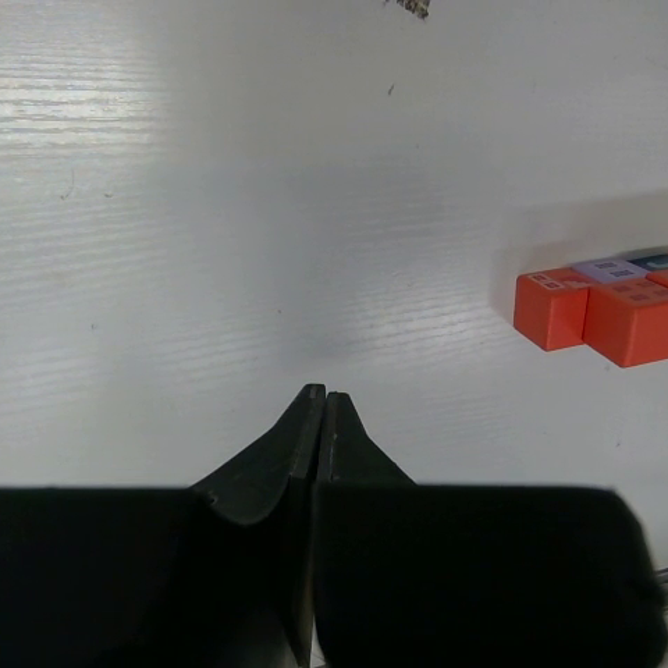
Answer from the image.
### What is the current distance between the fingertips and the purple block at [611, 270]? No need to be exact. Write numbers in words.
nineteen centimetres

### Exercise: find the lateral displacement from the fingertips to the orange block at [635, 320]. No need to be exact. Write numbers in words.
thirteen centimetres right

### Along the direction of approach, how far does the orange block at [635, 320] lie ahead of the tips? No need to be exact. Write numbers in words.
seven centimetres

